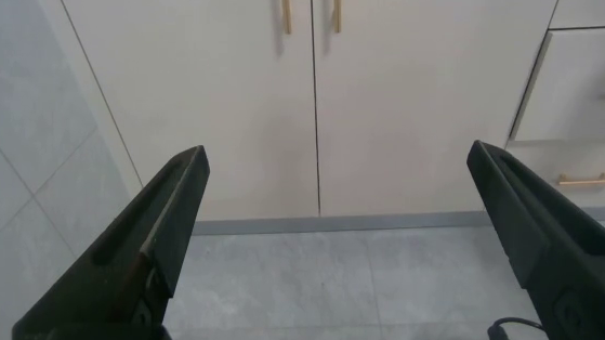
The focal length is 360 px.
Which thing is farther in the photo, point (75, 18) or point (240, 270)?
point (240, 270)

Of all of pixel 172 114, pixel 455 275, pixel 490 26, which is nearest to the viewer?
pixel 490 26

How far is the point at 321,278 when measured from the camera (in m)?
0.908

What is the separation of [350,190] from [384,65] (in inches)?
12.56

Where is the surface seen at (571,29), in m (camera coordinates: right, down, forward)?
(0.479, -0.249, 0.604)

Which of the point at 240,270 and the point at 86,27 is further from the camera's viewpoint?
the point at 240,270

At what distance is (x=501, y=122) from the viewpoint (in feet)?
2.369

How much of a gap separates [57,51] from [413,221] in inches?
35.77

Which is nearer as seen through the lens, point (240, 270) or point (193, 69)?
point (193, 69)

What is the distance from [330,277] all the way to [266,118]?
451mm

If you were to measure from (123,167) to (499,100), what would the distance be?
2.678 feet

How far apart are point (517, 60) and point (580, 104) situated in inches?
7.66

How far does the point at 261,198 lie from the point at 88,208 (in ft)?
1.187

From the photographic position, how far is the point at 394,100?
69.1cm

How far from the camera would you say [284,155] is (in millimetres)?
781

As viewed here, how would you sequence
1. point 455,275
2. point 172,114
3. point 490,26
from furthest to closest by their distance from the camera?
point 455,275
point 172,114
point 490,26

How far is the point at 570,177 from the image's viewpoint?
2.720ft

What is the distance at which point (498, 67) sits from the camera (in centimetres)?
64.5

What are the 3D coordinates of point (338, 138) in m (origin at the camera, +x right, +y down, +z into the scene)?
(0.075, -0.068, 0.750)

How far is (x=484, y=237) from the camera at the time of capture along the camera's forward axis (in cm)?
95.6

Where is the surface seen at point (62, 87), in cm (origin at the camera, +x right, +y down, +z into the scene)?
(-42.6, -14.7, 63.1)

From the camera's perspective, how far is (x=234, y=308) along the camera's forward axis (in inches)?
33.97

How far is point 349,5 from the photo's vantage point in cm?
57.8
